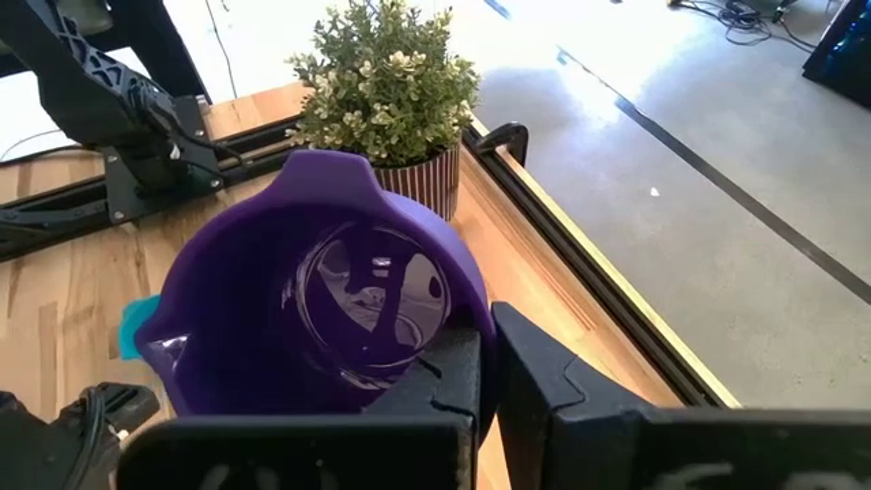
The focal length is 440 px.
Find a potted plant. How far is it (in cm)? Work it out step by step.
Pixel: (388, 102)
Edges: (314, 89), (472, 118)
Span in the image = √((472 − 314)² + (118 − 89)²) = 161 px
Real span ≈ 13.9 cm
Depth = focal length × real span ÷ span in the image = 440 × 13.9 ÷ 161 = 38.0 cm
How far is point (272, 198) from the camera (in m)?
0.096
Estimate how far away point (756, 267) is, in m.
1.567
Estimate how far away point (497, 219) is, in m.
0.524
